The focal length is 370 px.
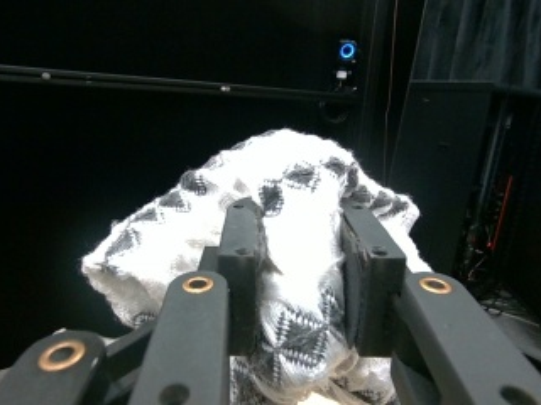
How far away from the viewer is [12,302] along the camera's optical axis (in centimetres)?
114.2

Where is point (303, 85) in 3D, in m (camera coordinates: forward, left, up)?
(1.559, -0.139, 0.498)

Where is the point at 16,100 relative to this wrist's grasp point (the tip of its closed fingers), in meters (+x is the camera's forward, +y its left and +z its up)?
(0.901, 0.726, 0.296)

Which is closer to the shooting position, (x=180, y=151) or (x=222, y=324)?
(x=222, y=324)

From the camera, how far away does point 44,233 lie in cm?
114.1

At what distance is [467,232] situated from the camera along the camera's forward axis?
1.861m

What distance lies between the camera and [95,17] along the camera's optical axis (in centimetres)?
107.9

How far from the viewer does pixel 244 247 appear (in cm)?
7.9

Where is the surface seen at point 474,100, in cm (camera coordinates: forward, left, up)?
(158.5, -87.1, 43.8)

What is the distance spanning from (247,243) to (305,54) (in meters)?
1.581

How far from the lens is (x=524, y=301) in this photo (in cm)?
183.3

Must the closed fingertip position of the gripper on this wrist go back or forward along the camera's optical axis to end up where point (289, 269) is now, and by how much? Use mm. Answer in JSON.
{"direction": "back", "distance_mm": 24}

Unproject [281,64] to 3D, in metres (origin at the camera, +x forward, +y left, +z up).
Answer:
(1.474, -0.044, 0.553)

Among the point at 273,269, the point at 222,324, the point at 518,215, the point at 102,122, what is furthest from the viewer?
the point at 518,215

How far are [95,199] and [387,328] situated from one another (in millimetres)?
1274

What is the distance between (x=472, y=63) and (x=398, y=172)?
3.536 feet

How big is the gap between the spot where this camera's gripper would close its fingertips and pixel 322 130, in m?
1.626

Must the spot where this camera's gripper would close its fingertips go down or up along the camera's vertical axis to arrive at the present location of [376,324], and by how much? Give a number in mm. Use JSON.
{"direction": "down", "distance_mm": 20}

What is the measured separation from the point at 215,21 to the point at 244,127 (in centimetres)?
39.0

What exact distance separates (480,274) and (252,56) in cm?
158.0

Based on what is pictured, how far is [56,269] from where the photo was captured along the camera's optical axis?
1.187 metres

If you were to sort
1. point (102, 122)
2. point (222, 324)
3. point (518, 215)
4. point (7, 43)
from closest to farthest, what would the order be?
point (222, 324) < point (7, 43) < point (102, 122) < point (518, 215)

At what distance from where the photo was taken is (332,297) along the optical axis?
87 millimetres

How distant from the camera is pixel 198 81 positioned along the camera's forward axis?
50.10 inches

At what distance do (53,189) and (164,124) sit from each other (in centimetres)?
41.3

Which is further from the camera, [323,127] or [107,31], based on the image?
[323,127]

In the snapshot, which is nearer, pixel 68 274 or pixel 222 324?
pixel 222 324
